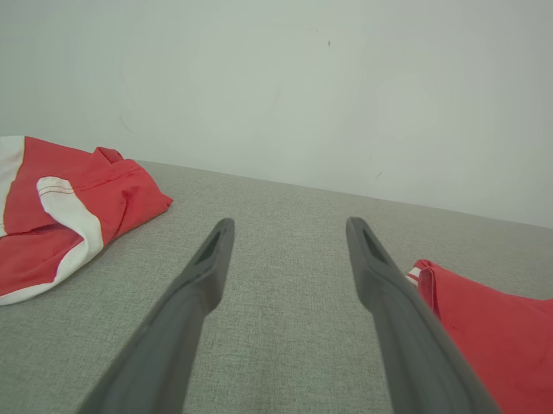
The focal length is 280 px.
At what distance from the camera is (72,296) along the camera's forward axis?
0.714ft

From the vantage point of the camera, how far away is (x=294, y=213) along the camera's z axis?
0.378 metres

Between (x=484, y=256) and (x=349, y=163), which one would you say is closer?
(x=484, y=256)

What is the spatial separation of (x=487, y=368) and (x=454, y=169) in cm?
55.6

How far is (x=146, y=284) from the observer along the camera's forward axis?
0.236m

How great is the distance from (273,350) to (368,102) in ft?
1.775

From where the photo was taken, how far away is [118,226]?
0.281 meters

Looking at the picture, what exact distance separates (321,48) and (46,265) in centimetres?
55.4

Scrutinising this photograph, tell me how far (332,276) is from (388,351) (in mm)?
214

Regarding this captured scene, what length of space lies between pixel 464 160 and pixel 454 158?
0.077 ft

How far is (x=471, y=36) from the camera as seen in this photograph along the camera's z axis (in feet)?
1.720

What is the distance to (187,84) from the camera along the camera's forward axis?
57.6 centimetres

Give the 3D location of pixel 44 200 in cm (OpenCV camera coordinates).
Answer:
(-22.1, -0.6, 26.4)

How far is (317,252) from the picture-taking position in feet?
1.002

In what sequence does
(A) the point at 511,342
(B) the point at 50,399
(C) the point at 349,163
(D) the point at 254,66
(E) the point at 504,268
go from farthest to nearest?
(C) the point at 349,163
(D) the point at 254,66
(E) the point at 504,268
(A) the point at 511,342
(B) the point at 50,399

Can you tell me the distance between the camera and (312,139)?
24.35 inches

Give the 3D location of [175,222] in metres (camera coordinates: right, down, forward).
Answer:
(-0.116, 0.018, 0.322)

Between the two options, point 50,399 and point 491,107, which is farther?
point 491,107

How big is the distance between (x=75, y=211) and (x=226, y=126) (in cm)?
39.9

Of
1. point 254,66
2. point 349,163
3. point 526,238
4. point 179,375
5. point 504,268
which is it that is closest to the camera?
point 179,375

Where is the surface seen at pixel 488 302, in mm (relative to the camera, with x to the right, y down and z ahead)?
(196, 88, 238)

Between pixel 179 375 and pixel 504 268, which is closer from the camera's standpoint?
pixel 179 375

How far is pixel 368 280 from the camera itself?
0.261ft
